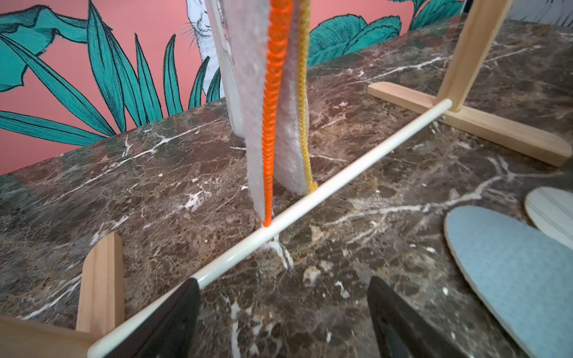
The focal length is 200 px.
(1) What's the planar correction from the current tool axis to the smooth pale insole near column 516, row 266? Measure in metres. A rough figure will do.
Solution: You'd move 0.17 metres to the right and 0.03 metres down.
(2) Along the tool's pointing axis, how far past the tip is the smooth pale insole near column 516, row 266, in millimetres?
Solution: About 38 millimetres, forward only.
